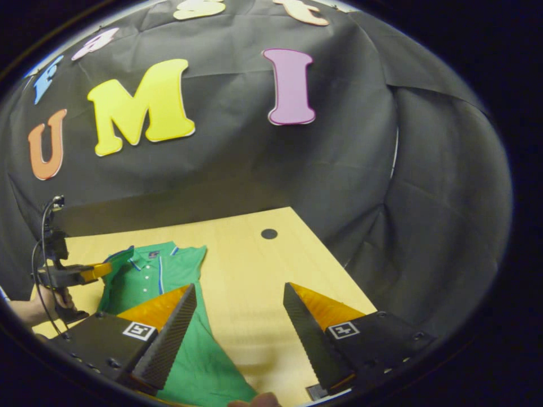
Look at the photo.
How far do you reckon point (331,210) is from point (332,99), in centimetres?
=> roughly 47.2 centimetres
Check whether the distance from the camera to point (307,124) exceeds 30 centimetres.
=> yep
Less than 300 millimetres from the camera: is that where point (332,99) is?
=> nope
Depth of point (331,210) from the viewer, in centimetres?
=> roughly 70.0 centimetres
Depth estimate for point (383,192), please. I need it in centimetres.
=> roughly 63.1 centimetres
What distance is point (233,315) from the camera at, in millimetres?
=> roughly 304 millimetres
